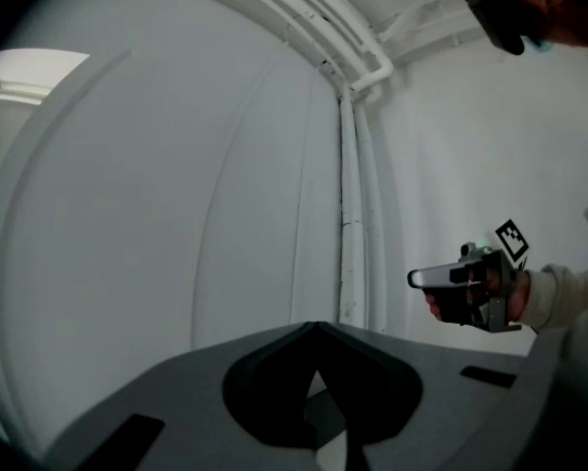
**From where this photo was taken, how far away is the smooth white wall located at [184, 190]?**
Around 335 millimetres.

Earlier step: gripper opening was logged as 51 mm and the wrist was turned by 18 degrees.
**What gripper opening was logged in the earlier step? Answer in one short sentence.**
The gripper opening was logged as 51 mm.

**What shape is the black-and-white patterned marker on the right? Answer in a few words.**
Square, tilted at an angle

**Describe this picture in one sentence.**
A low, wide-angle view shows black gripper fingers in front of plain grey and white walls with pipes running up and overhead, while a hand at the right holds a mechanical device.

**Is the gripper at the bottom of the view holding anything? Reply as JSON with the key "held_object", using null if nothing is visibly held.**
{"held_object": null}

